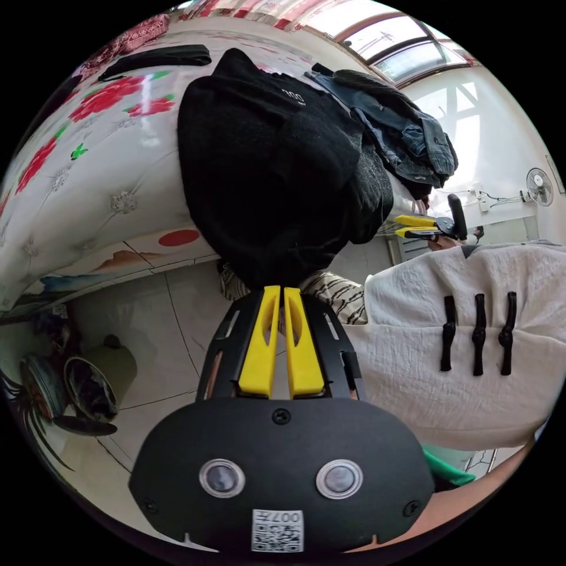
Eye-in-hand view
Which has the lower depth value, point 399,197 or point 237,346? Point 237,346.
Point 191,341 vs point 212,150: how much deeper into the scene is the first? About 64.1 cm.
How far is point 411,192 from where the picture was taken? About 55.8 cm.
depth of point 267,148 About 16.7 cm.
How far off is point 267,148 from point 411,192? About 76.9 cm.
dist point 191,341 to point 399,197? About 115.4 cm.
